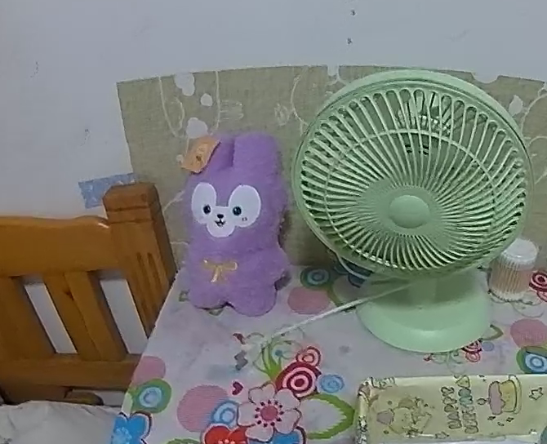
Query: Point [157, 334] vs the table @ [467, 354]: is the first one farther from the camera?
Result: yep
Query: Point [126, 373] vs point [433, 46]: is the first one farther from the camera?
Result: yep
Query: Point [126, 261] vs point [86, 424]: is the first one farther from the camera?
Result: yep
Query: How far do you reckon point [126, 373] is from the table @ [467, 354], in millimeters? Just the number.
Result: 596
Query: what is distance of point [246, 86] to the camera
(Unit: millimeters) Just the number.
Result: 618
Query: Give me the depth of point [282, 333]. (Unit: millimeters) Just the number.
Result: 613
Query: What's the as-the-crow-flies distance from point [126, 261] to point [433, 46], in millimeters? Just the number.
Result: 506
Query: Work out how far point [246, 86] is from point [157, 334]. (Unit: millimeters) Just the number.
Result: 332
